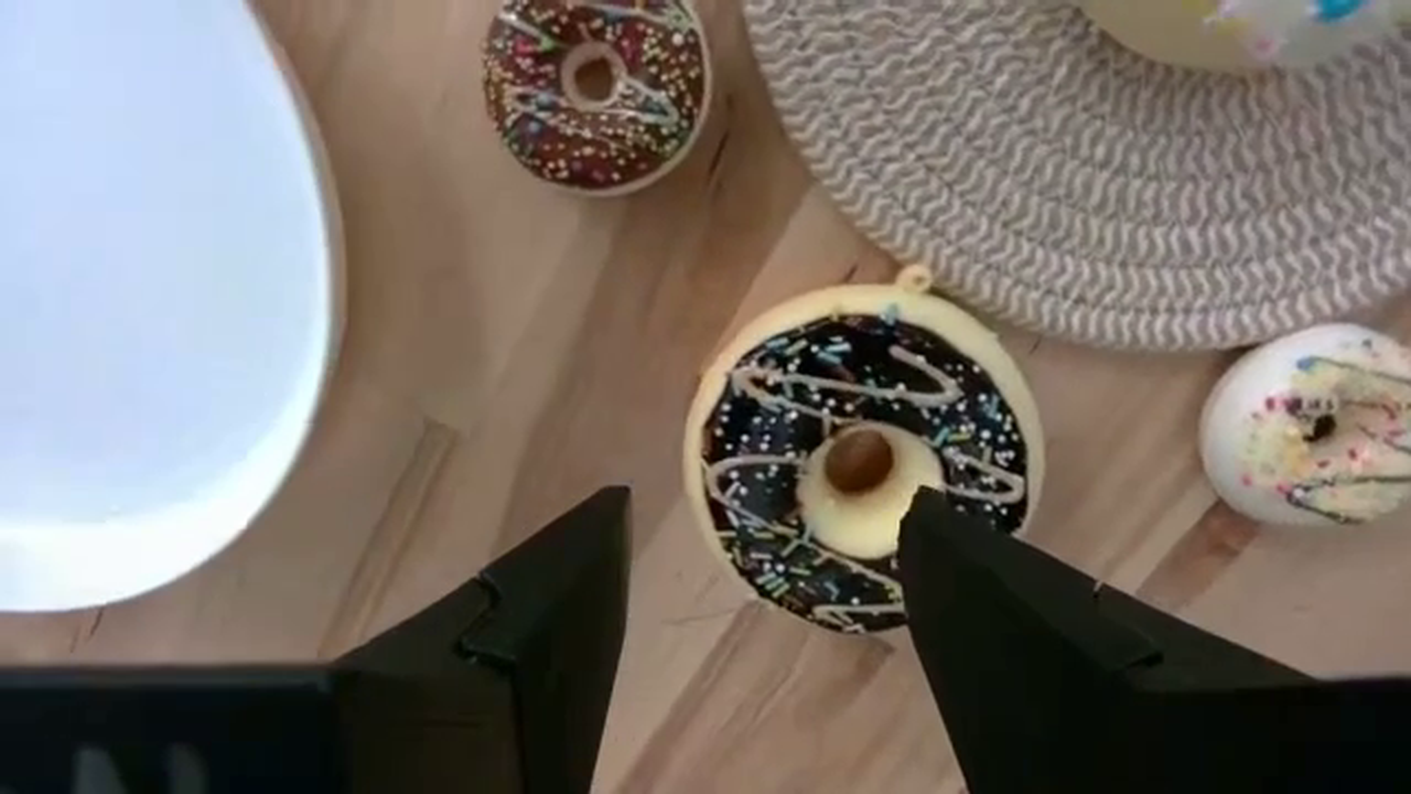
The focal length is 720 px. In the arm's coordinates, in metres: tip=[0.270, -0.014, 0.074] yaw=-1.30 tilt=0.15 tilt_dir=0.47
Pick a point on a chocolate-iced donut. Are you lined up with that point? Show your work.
Chocolate-iced donut: pixel (867, 466)
Where the gripper would land: (765, 449)
Error right in the picture ≈ 0.026 m
Error up in the picture ≈ -0.008 m
Picture right, in the arm's axes = (cos(yaw), sin(yaw)) = (cos(-1.30), sin(-1.30)) = (0.267, -0.964)
Picture up, in the arm's axes = (-sin(yaw), cos(yaw)) = (0.964, 0.267)
Move = error right × picture right + error up × picture up = 0.026 × (0.267, -0.964) + (-0.008) × (0.964, 0.267) = (-0.001, -0.027) m
Goal = tip + move = (0.270, -0.014) + (-0.001, -0.027) = (0.269, -0.041) m
Length of the move = √((-0.001)² + (-0.027)²) = 0.027 m
Lined up (within 0.02 m)? 0.027 ≥ 0.02, so no
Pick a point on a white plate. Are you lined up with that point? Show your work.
White plate: pixel (133, 287)
Where the gripper would land: (765, 449)
Error right in the picture ≈ -0.142 m
Error up in the picture ≈ 0.035 m
Picture right, in the arm's axes = (cos(yaw), sin(yaw)) = (cos(-1.30), sin(-1.30)) = (0.267, -0.964)
Picture up, in the arm's axes = (-sin(yaw), cos(yaw)) = (0.964, 0.267)
Move = error right × picture right + error up × picture up = -0.142 × (0.267, -0.964) + 0.035 × (0.964, 0.267) = (-0.004, 0.146) m
Goal = tip + move = (0.270, -0.014) + (-0.004, 0.146) = (0.266, 0.132) m
Length of the move = √((-0.004)² + 0.146²) = 0.146 m
Lined up (within 0.02 m)? 0.146 ≥ 0.02, so no
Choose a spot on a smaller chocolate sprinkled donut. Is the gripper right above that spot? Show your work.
Smaller chocolate sprinkled donut: pixel (596, 82)
Where the gripper would land: (765, 449)
Error right in the picture ≈ -0.035 m
Error up in the picture ≈ 0.076 m
Picture right, in the arm's axes = (cos(yaw), sin(yaw)) = (cos(-1.30), sin(-1.30)) = (0.267, -0.964)
Picture up, in the arm's axes = (-sin(yaw), cos(yaw)) = (0.964, 0.267)
Move = error right × picture right + error up × picture up = -0.035 × (0.267, -0.964) + 0.076 × (0.964, 0.267) = (0.064, 0.054) m
Goal = tip + move = (0.270, -0.014) + (0.064, 0.054) = (0.334, 0.040) m
Length of the move = √(0.064² + 0.054²) = 0.084 m
Lined up (within 0.02 m)? 0.084 ≥ 0.02, so no
